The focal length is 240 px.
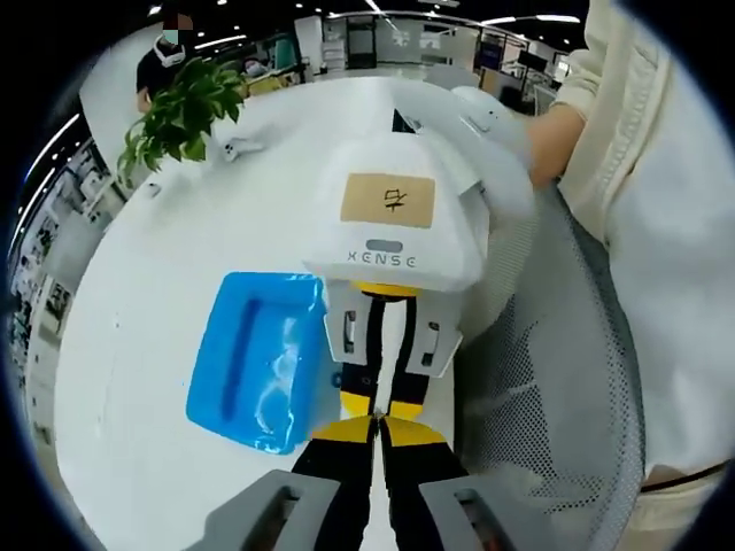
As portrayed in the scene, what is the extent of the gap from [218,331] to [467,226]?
0.253 m

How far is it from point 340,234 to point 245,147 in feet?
2.125

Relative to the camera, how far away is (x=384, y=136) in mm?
63

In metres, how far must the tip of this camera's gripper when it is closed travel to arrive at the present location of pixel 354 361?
0.041

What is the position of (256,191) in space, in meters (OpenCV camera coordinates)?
(-0.240, -0.209, 0.392)

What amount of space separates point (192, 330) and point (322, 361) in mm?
198

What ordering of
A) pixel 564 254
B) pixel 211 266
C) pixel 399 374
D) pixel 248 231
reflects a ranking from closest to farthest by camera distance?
pixel 399 374 < pixel 564 254 < pixel 211 266 < pixel 248 231

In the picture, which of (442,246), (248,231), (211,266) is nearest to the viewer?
(442,246)

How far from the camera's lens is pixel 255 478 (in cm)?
17.5

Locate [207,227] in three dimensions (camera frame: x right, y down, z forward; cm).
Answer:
(-32.1, -13.2, 35.1)

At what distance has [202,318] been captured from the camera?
0.868 ft

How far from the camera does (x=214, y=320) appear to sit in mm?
208

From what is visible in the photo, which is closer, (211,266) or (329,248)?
(329,248)

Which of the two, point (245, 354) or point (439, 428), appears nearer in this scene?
point (439, 428)

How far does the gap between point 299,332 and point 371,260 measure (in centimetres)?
21.3

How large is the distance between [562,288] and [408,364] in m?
0.169

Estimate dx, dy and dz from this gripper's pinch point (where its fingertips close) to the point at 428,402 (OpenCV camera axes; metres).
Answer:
(0.044, 0.044, 0.105)

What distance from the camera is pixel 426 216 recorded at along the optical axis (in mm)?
60

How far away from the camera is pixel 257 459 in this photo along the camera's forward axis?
186 mm

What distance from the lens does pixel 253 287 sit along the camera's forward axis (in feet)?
0.817

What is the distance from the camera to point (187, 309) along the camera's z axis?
271mm

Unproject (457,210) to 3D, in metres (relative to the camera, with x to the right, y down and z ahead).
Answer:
(0.021, -0.024, 0.061)

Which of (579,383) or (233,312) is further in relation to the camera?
(233,312)

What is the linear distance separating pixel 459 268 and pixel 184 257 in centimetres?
45.3

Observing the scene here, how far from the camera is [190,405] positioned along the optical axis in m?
0.161

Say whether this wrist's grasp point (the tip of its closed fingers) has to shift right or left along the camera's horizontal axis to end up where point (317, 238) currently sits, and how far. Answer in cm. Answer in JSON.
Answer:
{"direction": "left", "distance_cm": 2.1}

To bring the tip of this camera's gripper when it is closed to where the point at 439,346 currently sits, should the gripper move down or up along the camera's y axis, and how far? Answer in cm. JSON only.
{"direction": "up", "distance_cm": 3.1}
